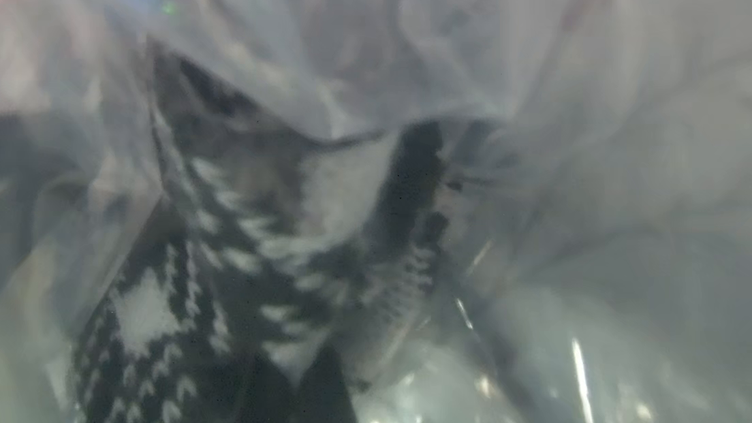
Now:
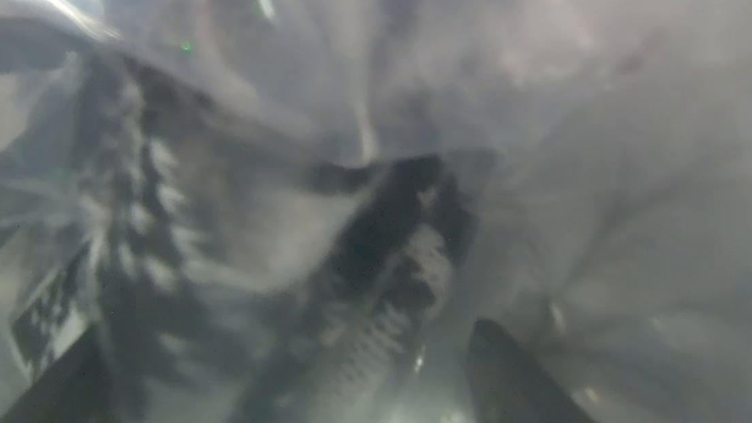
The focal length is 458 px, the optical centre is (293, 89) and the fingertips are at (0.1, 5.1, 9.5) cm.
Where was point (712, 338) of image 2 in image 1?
[645, 257]
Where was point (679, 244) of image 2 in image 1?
[620, 180]
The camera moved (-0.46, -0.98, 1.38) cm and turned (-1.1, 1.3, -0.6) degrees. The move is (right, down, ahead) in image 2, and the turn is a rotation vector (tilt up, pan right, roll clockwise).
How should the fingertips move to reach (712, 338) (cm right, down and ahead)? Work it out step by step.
Same point in image 1: (645, 257)
Lens distortion: small
Corrected for the turn = (645, 257) rotated by (1.1, -1.3, 0.6) degrees = (625, 248)
Shift in y = 248 - 338 = -90 px
Pixels from centre = 248 - 89 = 159 px
Depth = (focal length * move down - pixels from centre * move ahead) / shift = (458 * (-0.98) - 159 * 1.38) / (-90) = (-448.84 - 219.42) / (-90) = -668.26 / (-90) = 7.4 cm
Right of the camera: about 6.8 cm
Down from the camera: about 3.8 cm
From the fingertips = (right, down, depth) - fingertips = (6.8, 3.8, 7.4) - (0.1, 5.1, 9.5) = (6.7, -1.3, -2.1) cm
Is that point where the fingertips would close? no
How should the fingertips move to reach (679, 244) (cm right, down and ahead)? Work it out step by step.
Same point in image 1: (620, 180)
Lens distortion: small
Corrected for the turn = (620, 180) rotated by (1.1, -1.3, 0.6) degrees = (603, 173)
Shift in x = 603 - 679 = -76 px
Pixels from centre = 603 - 293 = 310 px
Depth = (focal length * move right - pixels from centre * move ahead) / shift = (458 * (-0.46) - 310 * 1.38) / (-76) = (-210.68 - 427.8) / (-76) = -638.48 / (-76) = 8.4 cm
Right of the camera = (x - centre x) * depth / focal length = (679 - 293) * 8.4 / 458 = 7.1 cm
Down from the camera = (y - centre y) * depth / focal length = (244 - 89) * 8.4 / 458 = 2.8 cm
From the fingertips = (right, down, depth) - fingertips = (7.1, 2.8, 8.4) - (0.1, 5.1, 9.5) = (7.0, -2.3, -1.1) cm
Is that point where the fingertips would close? no
